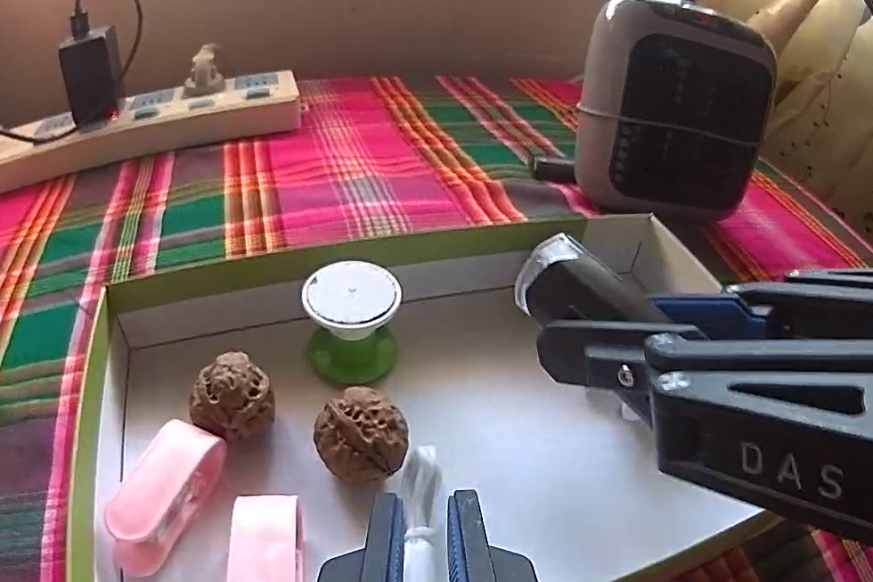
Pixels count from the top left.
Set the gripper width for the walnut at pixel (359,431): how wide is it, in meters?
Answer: 0.027 meters
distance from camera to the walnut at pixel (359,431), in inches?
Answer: 6.2 inches
